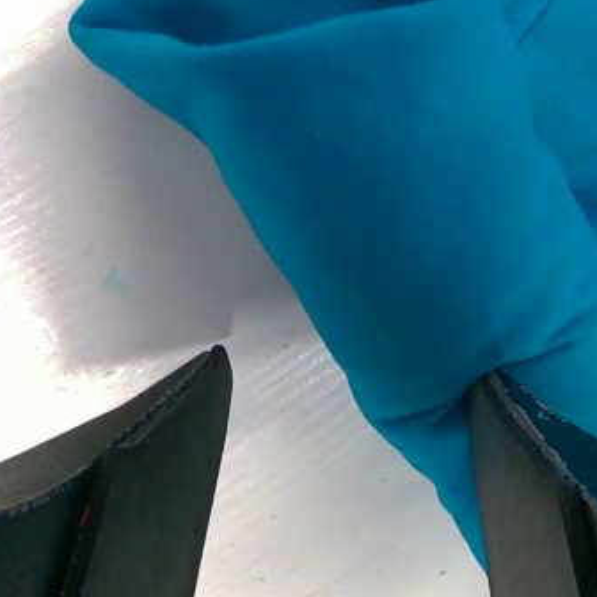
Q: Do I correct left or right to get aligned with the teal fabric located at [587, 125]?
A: Right.
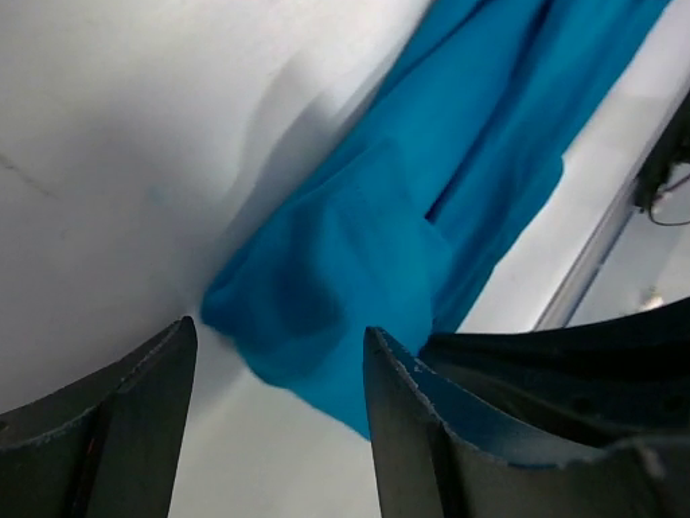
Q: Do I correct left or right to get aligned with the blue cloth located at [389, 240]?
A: Right.
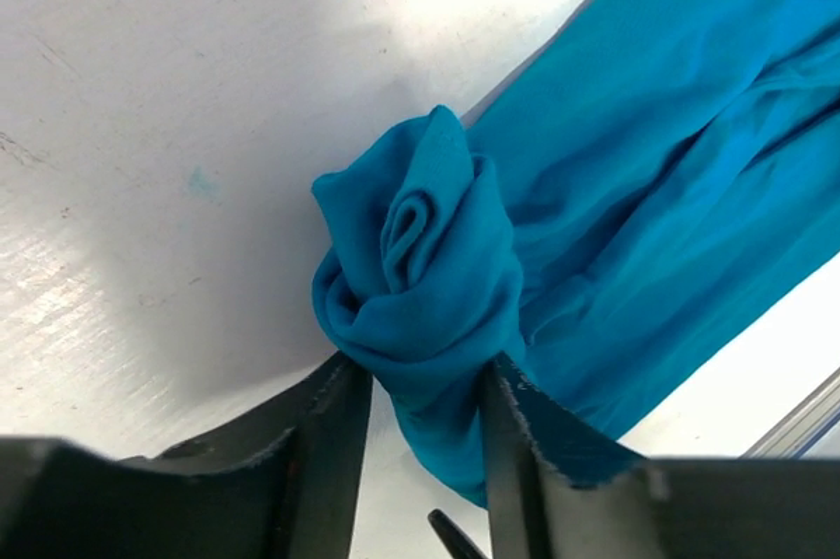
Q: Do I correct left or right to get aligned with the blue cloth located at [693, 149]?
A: Right.
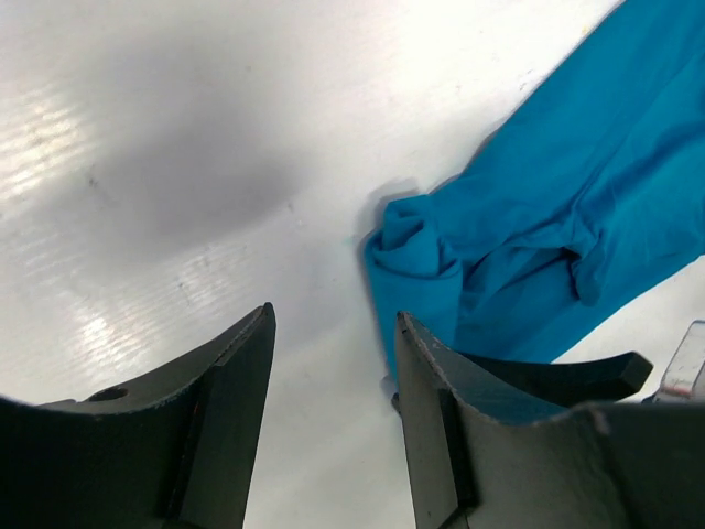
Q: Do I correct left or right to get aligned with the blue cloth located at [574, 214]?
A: Right.
